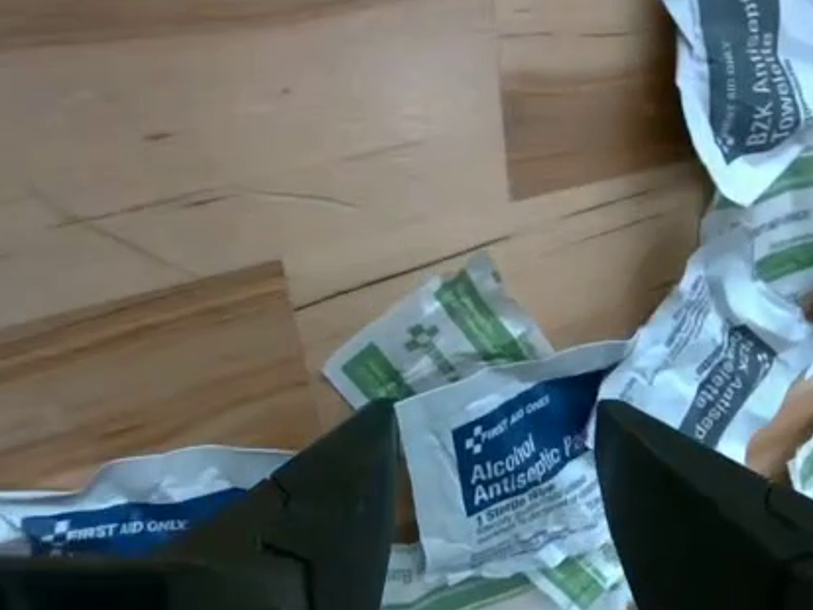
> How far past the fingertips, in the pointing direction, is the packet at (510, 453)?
around 0.4 inches
